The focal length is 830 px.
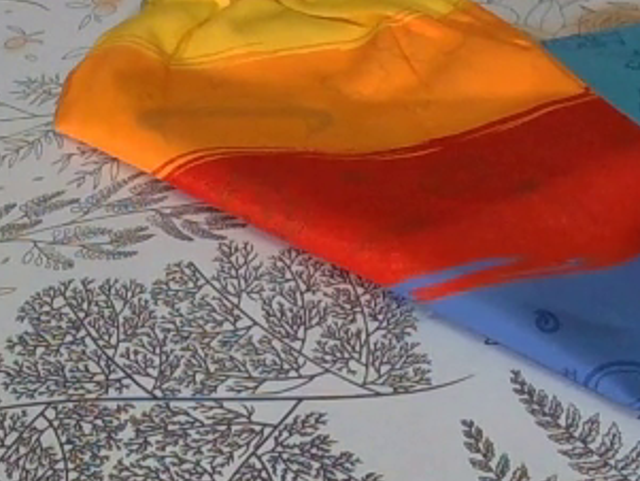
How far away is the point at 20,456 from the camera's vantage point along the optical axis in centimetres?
18.7

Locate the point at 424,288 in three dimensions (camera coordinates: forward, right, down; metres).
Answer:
(0.207, 0.025, 0.012)

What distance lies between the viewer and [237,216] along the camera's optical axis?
0.234 meters

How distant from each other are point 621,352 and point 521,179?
0.056 meters

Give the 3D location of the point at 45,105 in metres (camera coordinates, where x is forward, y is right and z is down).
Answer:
(0.284, -0.097, -0.048)

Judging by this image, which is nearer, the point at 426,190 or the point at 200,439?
the point at 200,439

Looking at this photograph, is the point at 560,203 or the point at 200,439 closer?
the point at 200,439

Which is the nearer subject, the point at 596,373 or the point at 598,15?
the point at 596,373

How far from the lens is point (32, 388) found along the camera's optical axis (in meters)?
0.200

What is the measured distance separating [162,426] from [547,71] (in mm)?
154

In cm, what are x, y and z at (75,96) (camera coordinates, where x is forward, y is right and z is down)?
(26.5, -8.0, -4.7)

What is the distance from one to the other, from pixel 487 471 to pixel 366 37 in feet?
0.505

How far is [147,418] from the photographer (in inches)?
7.60

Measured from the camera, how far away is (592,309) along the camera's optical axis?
198mm

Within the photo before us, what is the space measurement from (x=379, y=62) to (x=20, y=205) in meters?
0.123

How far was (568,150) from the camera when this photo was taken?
23.1cm

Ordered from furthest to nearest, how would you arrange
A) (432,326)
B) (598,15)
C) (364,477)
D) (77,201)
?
(598,15), (77,201), (432,326), (364,477)

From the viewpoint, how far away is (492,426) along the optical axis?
0.617 feet

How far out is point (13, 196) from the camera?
0.825 feet

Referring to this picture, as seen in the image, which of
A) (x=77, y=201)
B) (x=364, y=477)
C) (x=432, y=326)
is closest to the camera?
(x=364, y=477)

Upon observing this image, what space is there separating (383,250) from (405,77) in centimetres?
7.7

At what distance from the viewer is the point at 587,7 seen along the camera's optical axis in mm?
301

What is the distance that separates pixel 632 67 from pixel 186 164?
0.457ft
